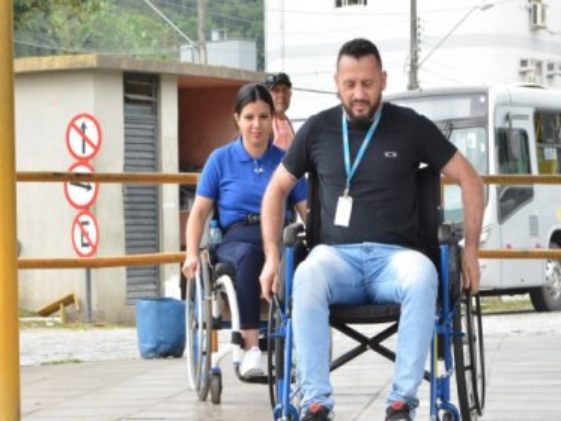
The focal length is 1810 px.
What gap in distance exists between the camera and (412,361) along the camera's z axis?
283 inches

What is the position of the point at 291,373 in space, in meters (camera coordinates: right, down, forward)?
(0.04, 0.68, 7.49)

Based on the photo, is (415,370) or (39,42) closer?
(415,370)

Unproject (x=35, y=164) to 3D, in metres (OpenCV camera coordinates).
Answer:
(-3.81, -0.71, 28.29)

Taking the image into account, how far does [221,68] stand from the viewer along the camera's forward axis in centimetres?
2997

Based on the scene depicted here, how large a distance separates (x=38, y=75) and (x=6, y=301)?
2111cm

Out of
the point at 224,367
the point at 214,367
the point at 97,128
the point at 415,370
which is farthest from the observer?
the point at 97,128

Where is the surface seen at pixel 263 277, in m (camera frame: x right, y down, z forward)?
(-0.07, 0.28, 7.69)

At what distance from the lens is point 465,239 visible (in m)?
7.72

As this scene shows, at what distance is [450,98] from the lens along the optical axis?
86.2 ft

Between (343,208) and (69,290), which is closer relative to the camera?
(343,208)

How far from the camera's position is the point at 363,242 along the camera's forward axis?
24.9 feet

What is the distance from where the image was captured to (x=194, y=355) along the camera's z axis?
32.8ft

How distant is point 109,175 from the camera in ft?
40.8

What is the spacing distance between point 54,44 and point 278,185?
66.4 metres

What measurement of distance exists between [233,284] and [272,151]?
766 millimetres

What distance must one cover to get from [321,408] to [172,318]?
5.75 m

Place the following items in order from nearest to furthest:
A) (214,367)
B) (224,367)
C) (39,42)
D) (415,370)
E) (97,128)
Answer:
(415,370) → (214,367) → (224,367) → (97,128) → (39,42)

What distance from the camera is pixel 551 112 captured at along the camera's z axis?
2735cm

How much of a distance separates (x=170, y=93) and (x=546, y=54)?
1362 inches

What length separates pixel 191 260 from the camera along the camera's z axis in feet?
32.1

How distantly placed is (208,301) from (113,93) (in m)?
18.3

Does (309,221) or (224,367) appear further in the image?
(224,367)
